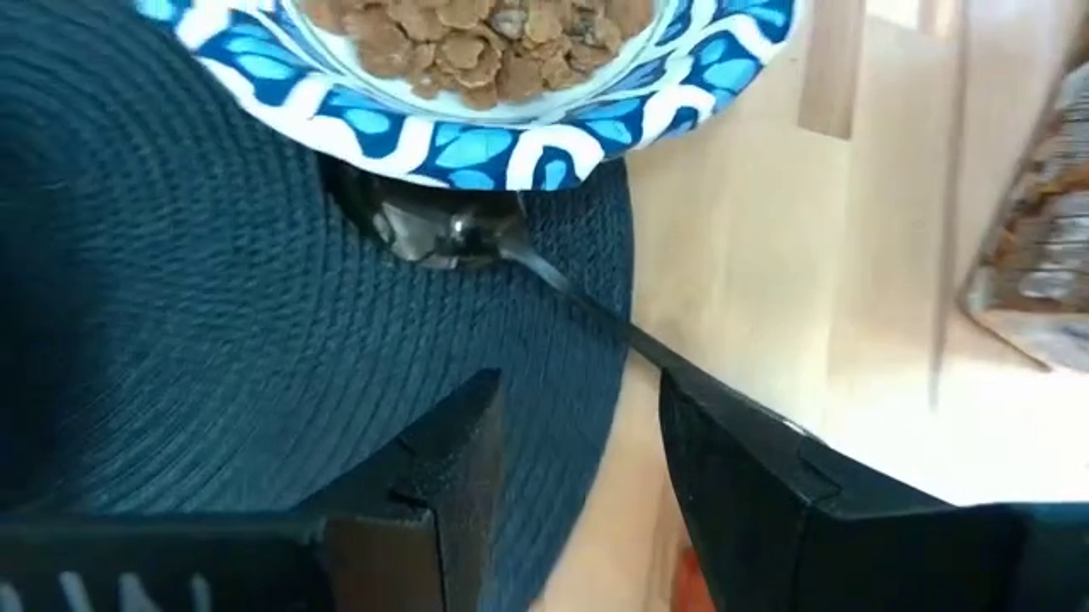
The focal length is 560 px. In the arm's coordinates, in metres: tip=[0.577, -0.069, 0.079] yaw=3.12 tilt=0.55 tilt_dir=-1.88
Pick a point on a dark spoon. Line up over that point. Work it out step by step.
Dark spoon: at (446, 233)
Going straight down, the gripper lands at: (537, 396)
Gap right in the image ≈ -0.030 m
Gap up in the image ≈ 0.049 m
Image right, in the arm's axes = (cos(yaw), sin(yaw)) = (cos(3.12), sin(3.12)) = (-1.000, 0.022)
Image up, in the arm's axes = (-sin(yaw), cos(yaw)) = (-0.022, -1.000)
Move = gap right · image right + gap up · image up = -0.030 · (-1.000, 0.022) + 0.049 · (-0.022, -1.000) = (0.029, -0.050) m
Target = tip + move = (0.577, -0.069) + (0.029, -0.050) = (0.606, -0.119) m
Length of the move = √(0.029² + (-0.050)²) = 0.058 m
Lined up to begin with (within 0.02 m)? 0.058 ≥ 0.02, so no
